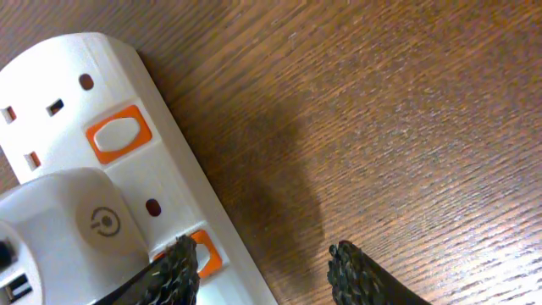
1. From this vantage point, how far off is the white adapter block at 72,224?
7.3 cm.
2. Where in the image do you see a socket, and how far from the camera (in centimetres)?
170,170, 10.3 cm
